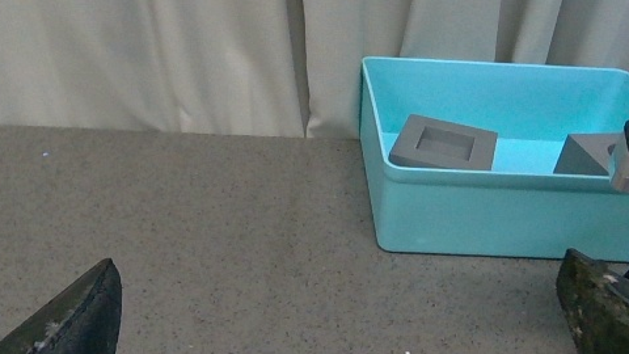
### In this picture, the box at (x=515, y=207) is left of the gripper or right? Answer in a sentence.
To reach the box at (x=515, y=207), the hand has to go right.

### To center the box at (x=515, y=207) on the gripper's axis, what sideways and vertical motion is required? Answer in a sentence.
The sideways and vertical offset from the gripper's axis to the box at (x=515, y=207) is 18.9 cm right and 18.0 cm down.

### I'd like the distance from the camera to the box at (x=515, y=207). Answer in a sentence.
The range from the camera to the box at (x=515, y=207) is 44.6 cm.

